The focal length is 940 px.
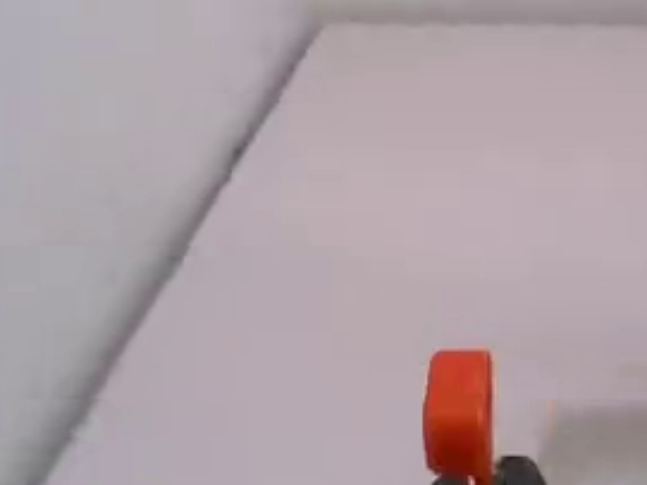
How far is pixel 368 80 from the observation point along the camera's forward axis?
0.857 meters

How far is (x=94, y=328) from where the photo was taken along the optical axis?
610 millimetres

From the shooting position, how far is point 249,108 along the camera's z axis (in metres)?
0.829

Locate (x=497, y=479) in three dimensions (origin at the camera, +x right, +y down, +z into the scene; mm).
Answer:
(17, 22, 88)

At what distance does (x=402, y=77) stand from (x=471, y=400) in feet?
2.609

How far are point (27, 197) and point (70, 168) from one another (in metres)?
0.045

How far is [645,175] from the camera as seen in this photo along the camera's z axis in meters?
0.676

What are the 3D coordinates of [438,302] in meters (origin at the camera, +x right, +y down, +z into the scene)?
(0.074, 0.038, 0.598)

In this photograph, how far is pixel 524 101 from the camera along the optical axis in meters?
0.790

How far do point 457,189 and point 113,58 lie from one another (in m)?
0.258

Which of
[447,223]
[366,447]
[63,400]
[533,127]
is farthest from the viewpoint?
[533,127]

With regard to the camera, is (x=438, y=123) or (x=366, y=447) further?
(x=438, y=123)

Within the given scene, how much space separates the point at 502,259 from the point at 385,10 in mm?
421

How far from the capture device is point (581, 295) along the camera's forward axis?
0.582 m

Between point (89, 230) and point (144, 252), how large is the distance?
0.222ft

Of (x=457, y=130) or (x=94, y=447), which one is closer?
(x=94, y=447)

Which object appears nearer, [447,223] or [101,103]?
[101,103]

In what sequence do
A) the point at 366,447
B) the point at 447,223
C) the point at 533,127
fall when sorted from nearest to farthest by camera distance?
the point at 366,447 → the point at 447,223 → the point at 533,127

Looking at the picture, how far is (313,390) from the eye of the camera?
555mm

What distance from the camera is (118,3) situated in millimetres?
625

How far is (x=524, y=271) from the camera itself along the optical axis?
60.9 cm

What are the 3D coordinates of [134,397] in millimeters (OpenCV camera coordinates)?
(-107, 89, 575)

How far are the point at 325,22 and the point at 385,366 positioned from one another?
0.515 m
